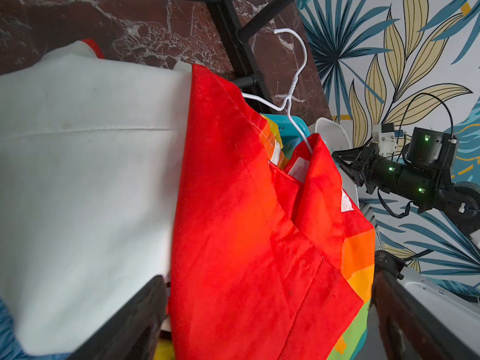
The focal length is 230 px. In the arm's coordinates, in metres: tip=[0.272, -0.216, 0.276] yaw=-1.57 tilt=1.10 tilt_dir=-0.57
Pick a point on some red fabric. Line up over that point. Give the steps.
Red fabric: pixel (244, 212)
Spot straight below the gripper: (172, 270)
Offset right in the picture ≈ 0.041 m
Offset up in the picture ≈ 0.036 m
Picture right, in the arm's axes = (cos(yaw), sin(yaw)) = (cos(-1.57), sin(-1.57)) = (0.001, -1.000)
Picture up, in the arm's axes = (-sin(yaw), cos(yaw)) = (1.000, 0.001)
Move = offset right × picture right + offset up × picture up = 0.041 × (0.001, -1.000) + 0.036 × (1.000, 0.001) = (0.036, -0.041) m
Goal = tip + move = (0.272, -0.216) + (0.036, -0.041) = (0.308, -0.257) m
Length of the move = √(0.036² + (-0.041)²) = 0.055 m
Lined up already (within 0.02 m)? 0.055 ≥ 0.02, so no
